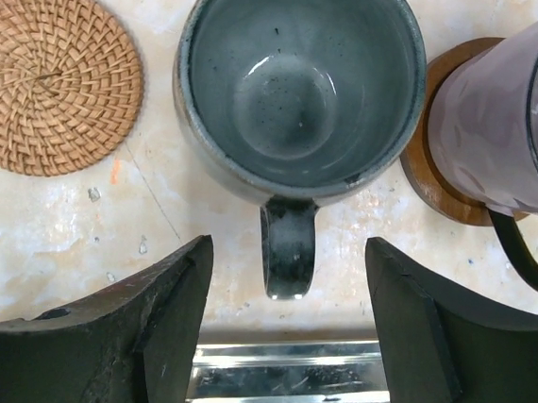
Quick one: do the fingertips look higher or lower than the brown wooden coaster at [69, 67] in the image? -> lower
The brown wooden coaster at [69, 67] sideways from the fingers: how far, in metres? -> 0.114 metres left
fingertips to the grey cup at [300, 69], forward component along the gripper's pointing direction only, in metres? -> 0.095 metres
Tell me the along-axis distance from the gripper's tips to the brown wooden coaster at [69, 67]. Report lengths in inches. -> 3.6 inches
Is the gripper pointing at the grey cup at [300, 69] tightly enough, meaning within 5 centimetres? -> yes
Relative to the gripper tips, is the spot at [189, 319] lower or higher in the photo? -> lower
